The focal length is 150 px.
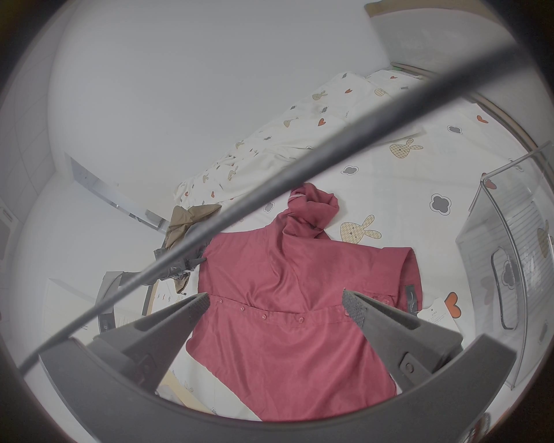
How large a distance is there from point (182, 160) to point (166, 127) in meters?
0.319

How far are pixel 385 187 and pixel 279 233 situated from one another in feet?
0.871

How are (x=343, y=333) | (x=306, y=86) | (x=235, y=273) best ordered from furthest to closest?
(x=306, y=86) → (x=235, y=273) → (x=343, y=333)

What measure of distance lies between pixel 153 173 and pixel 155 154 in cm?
27.2

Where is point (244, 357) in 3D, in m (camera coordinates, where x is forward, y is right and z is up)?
(0.276, -0.077, -0.322)

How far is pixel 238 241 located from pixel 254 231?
3.27 inches

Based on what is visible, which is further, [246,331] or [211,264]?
[211,264]

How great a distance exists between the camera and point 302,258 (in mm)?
293

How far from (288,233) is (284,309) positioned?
16.3 centimetres

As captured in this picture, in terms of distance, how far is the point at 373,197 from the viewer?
29.5cm

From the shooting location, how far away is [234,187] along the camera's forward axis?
715mm

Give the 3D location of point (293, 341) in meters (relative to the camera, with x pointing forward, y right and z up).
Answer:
(0.234, 0.032, -0.224)

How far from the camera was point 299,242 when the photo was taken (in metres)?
0.306

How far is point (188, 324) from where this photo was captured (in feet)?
0.209

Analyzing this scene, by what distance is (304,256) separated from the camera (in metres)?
0.291

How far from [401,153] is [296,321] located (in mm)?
459

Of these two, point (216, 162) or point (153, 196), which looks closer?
point (216, 162)

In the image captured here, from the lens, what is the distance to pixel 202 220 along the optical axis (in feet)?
2.389

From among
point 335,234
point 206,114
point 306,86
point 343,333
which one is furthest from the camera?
point 206,114

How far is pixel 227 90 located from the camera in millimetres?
701

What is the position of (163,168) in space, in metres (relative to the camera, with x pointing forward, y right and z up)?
(1.206, -1.113, 0.527)

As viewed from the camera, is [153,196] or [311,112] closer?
[311,112]

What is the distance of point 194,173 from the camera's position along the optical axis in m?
1.254
